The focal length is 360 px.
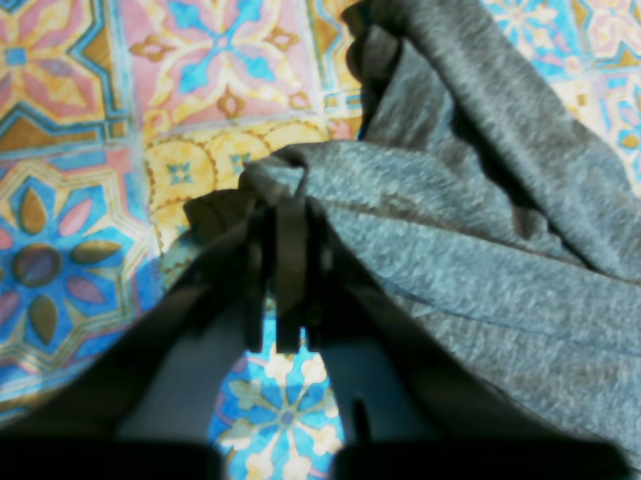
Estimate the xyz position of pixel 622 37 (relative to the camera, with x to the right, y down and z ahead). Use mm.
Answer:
(200, -135, 260)

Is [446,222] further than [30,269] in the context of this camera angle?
Yes

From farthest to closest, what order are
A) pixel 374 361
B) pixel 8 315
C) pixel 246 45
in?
pixel 246 45 > pixel 8 315 > pixel 374 361

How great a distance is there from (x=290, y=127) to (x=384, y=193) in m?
0.056

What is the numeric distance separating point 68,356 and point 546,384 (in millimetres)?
219

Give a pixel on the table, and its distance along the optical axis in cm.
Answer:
(19, 199), 13.6 cm

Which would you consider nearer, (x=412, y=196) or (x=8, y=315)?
(x=8, y=315)

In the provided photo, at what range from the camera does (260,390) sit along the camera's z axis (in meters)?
0.156

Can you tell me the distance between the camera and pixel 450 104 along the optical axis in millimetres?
180

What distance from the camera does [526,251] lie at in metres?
0.188

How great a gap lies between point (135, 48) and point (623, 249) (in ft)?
0.890

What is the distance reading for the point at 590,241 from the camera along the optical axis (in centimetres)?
19.9

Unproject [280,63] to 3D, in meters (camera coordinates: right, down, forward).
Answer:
(-0.020, -0.088, 0.180)

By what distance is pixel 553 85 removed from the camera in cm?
23.4

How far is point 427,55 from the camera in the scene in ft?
0.576

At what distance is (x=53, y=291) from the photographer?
0.136m

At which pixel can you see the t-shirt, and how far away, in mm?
[520,280], 184 mm

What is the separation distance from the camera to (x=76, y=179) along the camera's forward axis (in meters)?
0.144

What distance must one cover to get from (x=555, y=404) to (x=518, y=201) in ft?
0.335
